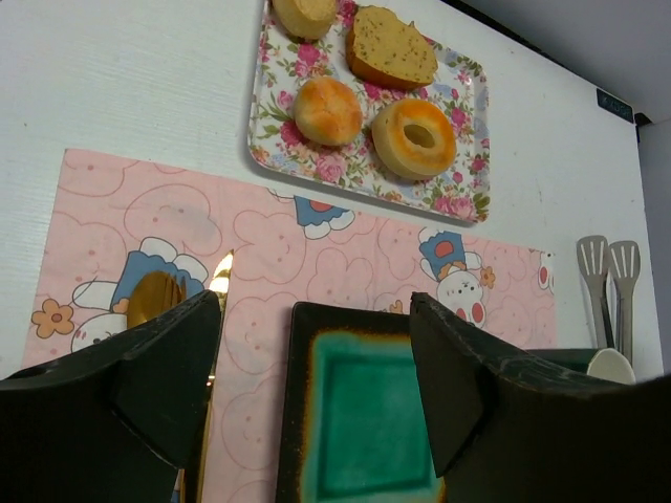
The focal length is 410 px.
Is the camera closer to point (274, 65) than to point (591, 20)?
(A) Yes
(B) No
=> (A) Yes
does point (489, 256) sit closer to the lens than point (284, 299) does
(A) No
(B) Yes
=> (A) No
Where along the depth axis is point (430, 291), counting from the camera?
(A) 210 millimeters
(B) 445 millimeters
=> (B) 445 millimeters
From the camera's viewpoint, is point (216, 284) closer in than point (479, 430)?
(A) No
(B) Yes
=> (A) No
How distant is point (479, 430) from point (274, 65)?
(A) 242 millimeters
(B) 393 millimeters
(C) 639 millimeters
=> (B) 393 millimeters
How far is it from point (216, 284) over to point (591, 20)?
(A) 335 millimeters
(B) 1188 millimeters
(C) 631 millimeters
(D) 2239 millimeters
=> (C) 631 millimeters
